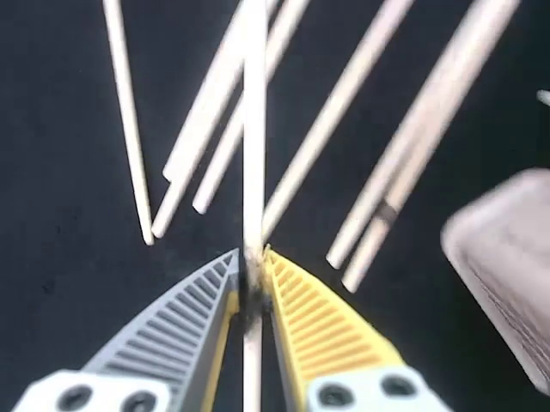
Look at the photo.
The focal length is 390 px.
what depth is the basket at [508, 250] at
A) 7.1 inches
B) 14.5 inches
A)
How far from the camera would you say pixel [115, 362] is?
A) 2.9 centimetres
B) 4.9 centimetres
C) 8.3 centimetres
C)
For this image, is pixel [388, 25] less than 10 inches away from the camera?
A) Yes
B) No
A)
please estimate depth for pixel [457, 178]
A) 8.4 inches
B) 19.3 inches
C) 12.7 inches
A)
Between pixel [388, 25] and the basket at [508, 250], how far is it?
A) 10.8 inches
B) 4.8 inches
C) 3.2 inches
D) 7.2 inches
B)
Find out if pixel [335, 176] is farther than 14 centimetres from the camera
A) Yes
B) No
A)
